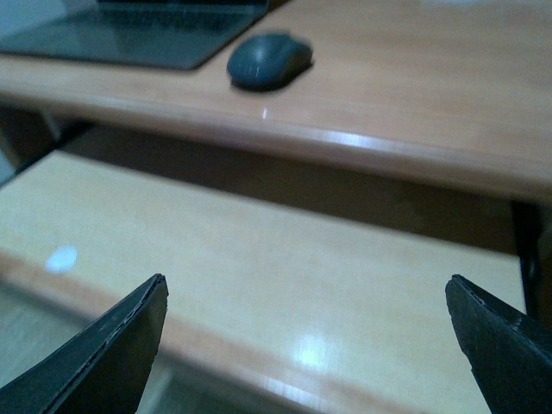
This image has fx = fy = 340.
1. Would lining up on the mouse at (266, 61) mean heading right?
no
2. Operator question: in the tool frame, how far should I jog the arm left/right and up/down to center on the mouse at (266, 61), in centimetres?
left 1.7 centimetres and up 3.3 centimetres
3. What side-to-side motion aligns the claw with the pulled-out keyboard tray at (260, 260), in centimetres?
left 2.1 centimetres
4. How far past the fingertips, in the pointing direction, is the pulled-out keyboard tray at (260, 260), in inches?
~5.4 inches
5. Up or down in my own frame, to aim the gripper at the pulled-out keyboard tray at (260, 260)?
down
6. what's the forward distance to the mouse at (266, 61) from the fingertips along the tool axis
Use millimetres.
~251 millimetres
